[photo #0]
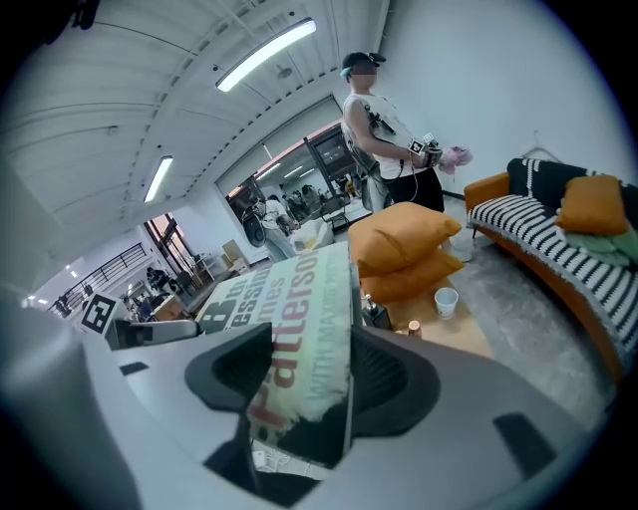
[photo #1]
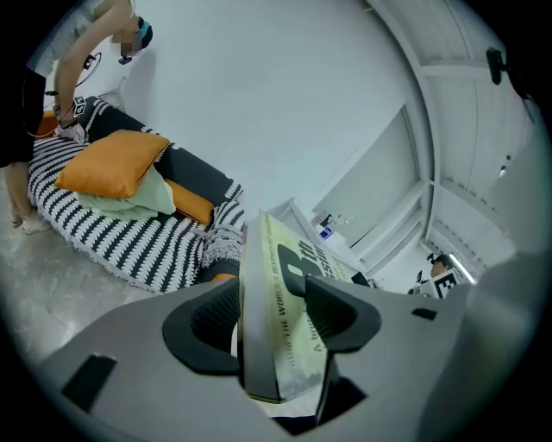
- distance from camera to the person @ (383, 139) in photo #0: 0.68m
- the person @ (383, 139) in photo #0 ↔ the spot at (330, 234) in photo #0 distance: 1.94m
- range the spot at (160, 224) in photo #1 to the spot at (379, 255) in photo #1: 3.69m
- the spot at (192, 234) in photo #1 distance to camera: 0.63m
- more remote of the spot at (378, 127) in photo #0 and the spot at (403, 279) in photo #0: The spot at (378, 127) in photo #0
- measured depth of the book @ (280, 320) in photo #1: 0.07m
